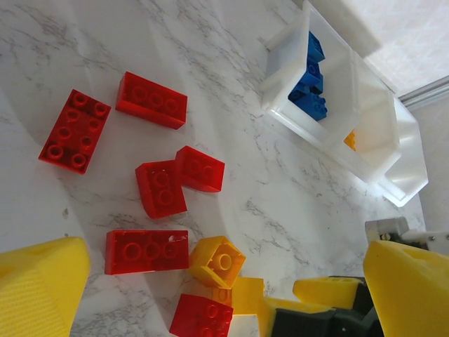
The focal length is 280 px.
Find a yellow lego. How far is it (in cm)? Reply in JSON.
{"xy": [217, 262], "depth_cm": 22.9}
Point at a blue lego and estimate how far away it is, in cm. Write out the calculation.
Location: (316, 53)
Edges: (308, 33), (318, 62)
Size in the image = √((318 − 308)² + (62 − 33)²) = 31 px
Physical size ≈ 4.5 cm
Depth = focal length × physical size / size in the image = 280 × 4.5 / 31 = 40.6 cm
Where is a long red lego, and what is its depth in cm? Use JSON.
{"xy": [71, 144], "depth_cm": 20.5}
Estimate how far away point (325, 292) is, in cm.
25.7
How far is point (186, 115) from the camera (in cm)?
30.3
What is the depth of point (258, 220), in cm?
32.4
